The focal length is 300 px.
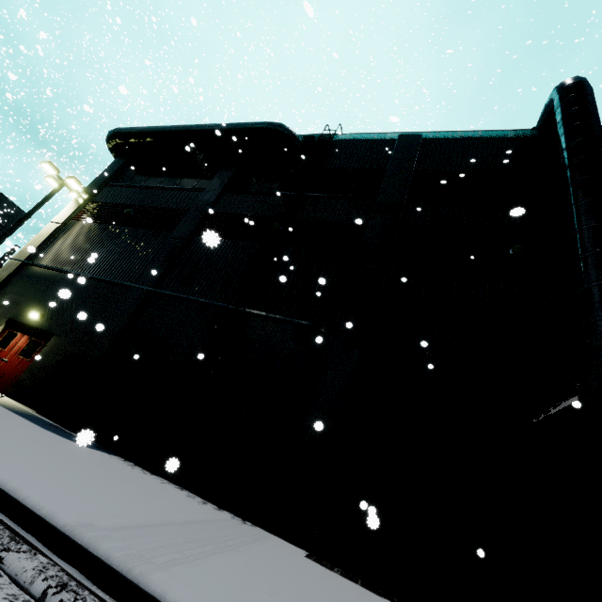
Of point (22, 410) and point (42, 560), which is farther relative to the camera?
point (22, 410)

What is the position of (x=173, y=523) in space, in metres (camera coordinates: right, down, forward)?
(-1.84, 3.21, 4.35)

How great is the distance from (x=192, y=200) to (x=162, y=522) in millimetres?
13019

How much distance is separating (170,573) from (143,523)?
125cm

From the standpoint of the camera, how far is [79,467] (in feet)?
17.2

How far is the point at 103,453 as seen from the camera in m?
7.26

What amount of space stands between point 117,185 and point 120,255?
610cm

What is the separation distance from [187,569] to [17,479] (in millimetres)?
2284

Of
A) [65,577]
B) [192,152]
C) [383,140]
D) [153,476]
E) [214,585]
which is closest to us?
[65,577]

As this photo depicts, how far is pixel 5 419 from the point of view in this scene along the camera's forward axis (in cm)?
666

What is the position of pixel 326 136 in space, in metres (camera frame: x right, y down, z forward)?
(1.24, -7.89, 14.47)

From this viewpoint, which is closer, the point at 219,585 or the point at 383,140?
the point at 219,585

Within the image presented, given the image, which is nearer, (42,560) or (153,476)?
(42,560)

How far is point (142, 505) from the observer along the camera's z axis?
4582 millimetres

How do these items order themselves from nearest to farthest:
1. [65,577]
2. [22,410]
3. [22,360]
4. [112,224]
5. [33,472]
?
[65,577]
[33,472]
[22,410]
[22,360]
[112,224]

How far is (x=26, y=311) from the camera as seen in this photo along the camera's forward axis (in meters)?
12.2

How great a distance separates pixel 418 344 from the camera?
26.3 ft

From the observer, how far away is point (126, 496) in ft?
15.4

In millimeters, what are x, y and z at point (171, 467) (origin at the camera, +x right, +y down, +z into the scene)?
(-1754, 2251, 4082)

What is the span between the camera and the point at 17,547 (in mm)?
2676

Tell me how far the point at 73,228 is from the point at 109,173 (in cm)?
416

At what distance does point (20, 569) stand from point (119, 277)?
11.4m

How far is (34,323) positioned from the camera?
11.7m
